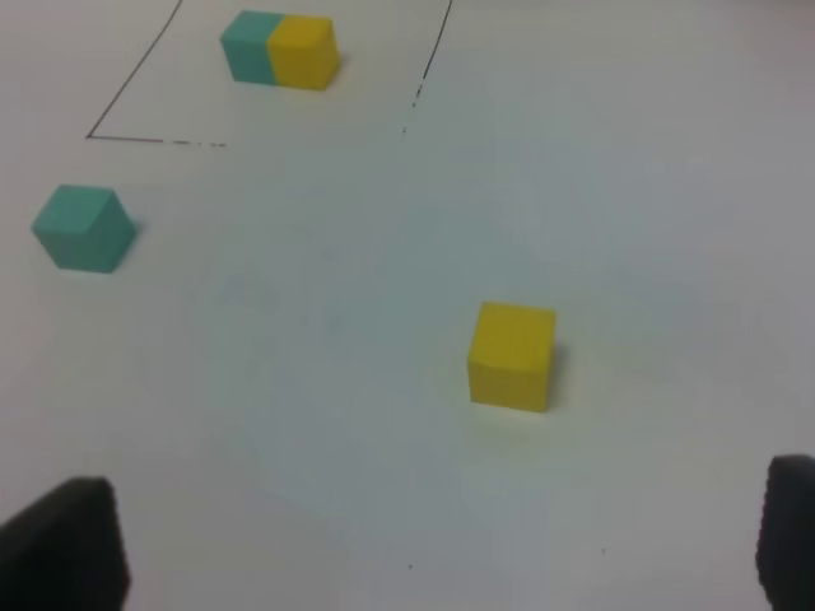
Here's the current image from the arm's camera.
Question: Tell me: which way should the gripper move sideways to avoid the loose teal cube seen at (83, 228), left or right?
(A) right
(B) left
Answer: (A) right

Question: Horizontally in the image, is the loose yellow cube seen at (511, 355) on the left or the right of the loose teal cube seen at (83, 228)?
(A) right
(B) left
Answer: (A) right

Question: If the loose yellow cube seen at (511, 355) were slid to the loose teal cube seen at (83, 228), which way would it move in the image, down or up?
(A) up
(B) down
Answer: (A) up

